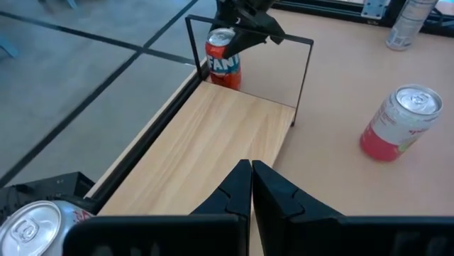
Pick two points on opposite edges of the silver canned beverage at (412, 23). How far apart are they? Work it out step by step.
Real size ~ 5.4 cm
Edge pixels: (399, 15), (420, 28)
Apparent size = sqrt((420 - 399)**2 + (28 - 15)**2) = 25 px
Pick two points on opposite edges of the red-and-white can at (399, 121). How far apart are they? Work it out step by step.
Real size ~ 6.7 cm
Edge pixels: (382, 104), (417, 139)
Apparent size = sqrt((417 - 382)**2 + (139 - 104)**2) = 49 px
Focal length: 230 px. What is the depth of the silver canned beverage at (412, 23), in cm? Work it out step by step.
Depth = focal length * real size / apparent size = 230 * 5.4 / 25 = 49.7 cm
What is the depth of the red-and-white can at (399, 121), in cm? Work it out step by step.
Depth = focal length * real size / apparent size = 230 * 6.7 / 49 = 31.4 cm
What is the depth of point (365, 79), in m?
0.503
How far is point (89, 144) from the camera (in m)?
1.525
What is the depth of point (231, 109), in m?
0.418
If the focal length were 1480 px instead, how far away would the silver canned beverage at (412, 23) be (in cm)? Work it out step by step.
Depth = focal length * real size / apparent size = 1480 * 5.4 / 25 = 319.7 cm
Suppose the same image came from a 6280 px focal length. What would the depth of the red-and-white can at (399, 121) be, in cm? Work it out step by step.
Depth = focal length * real size / apparent size = 6280 * 6.7 / 49 = 858.7 cm
